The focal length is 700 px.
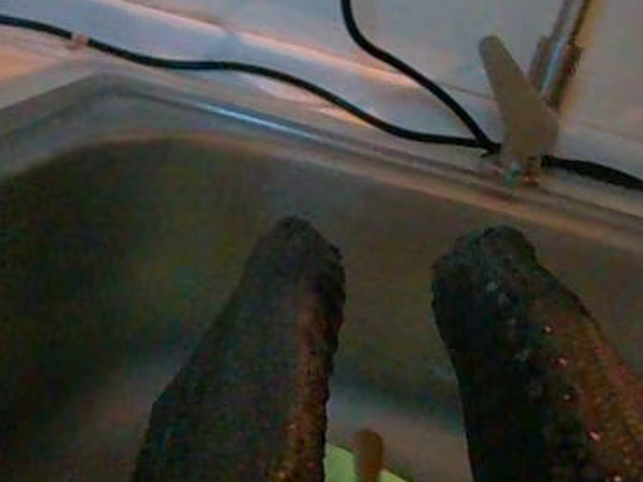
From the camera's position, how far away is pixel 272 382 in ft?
0.220

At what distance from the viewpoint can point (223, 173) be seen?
1.255ft

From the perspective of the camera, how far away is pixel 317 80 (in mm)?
463

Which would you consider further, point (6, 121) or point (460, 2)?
point (460, 2)

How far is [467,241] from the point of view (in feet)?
0.321

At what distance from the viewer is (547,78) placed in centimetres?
40.5

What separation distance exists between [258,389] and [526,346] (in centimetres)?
2.9

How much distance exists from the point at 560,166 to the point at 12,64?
0.353 meters

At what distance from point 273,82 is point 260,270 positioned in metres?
0.392

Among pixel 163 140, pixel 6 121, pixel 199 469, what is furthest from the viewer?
pixel 163 140

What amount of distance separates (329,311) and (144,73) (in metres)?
0.389

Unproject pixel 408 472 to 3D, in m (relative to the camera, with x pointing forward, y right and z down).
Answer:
(0.413, 0.052, 0.137)

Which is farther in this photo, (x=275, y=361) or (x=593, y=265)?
(x=593, y=265)

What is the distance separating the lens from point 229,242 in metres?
0.394

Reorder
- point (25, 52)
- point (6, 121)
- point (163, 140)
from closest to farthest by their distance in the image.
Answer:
point (6, 121)
point (163, 140)
point (25, 52)

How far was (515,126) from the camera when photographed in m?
0.391

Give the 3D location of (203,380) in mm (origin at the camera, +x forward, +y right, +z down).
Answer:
(69, -12, 14)

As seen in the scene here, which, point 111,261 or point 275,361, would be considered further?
point 111,261

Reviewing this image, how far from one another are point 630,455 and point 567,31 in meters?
0.380

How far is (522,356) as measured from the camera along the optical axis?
0.241ft

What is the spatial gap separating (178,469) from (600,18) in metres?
0.457

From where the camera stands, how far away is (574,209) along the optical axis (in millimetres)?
407

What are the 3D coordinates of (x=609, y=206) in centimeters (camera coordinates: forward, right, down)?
(43.2, 18.4, -2.2)
